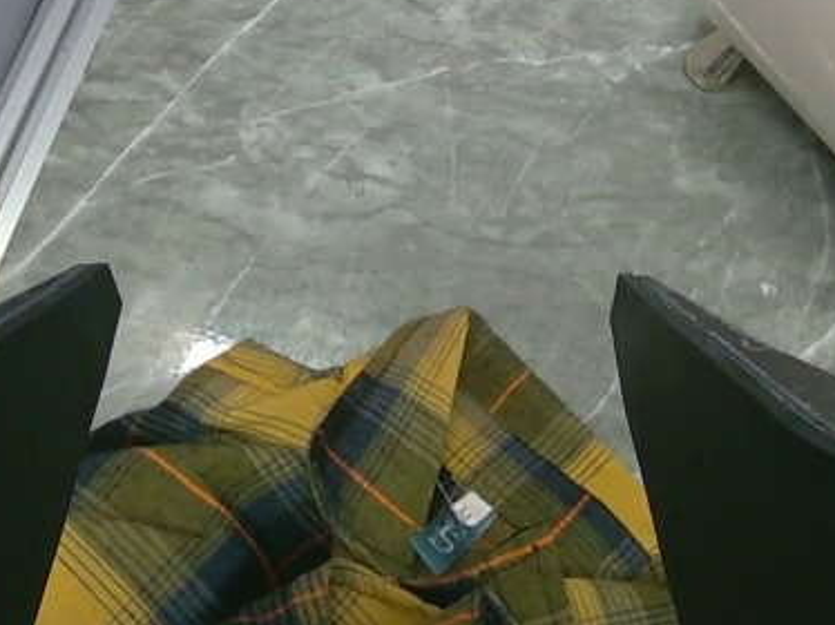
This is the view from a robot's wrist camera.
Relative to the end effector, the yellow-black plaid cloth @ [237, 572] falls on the left.
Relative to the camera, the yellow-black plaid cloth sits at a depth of 29 cm.
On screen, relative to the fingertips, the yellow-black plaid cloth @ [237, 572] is lower.
